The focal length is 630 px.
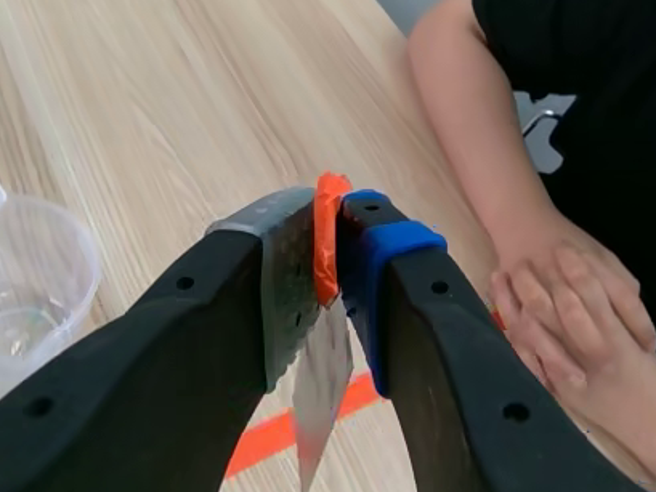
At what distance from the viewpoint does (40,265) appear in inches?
15.30

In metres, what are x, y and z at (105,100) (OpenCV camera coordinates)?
(-0.177, -0.117, 0.512)

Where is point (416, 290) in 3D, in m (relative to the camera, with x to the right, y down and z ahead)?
(0.013, 0.006, 0.089)

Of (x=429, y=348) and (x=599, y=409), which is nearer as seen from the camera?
(x=429, y=348)

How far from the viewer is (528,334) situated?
1.493 feet

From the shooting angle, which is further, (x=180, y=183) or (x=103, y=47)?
(x=103, y=47)

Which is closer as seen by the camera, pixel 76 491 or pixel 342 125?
pixel 76 491

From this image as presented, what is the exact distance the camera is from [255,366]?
109 mm

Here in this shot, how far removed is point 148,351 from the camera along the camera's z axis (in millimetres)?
76

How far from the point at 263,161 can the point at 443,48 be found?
8.44 inches

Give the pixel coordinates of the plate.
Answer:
[326,396]

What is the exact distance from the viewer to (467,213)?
0.560m

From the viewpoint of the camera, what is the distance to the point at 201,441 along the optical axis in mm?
92

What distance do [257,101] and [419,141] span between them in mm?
157

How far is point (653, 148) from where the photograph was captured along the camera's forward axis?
50.7 centimetres

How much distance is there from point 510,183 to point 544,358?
6.18 inches

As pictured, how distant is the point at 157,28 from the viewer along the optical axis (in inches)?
22.59

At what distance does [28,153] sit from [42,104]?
0.161 ft
